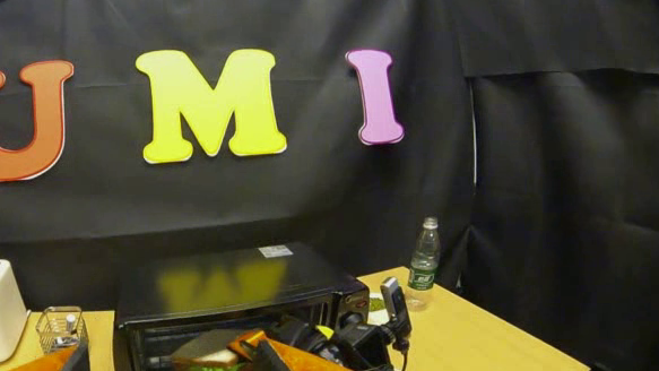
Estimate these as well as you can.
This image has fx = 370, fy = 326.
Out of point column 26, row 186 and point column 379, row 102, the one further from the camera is point column 379, row 102.
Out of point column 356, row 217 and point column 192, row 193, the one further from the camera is point column 356, row 217.
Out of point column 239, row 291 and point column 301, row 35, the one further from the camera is point column 301, row 35.
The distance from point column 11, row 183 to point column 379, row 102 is 90.3 centimeters.
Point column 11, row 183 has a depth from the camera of 50.3 centimeters.
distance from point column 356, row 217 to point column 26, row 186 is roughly 77.8 centimeters
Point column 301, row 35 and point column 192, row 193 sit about 52.6 centimeters from each other.
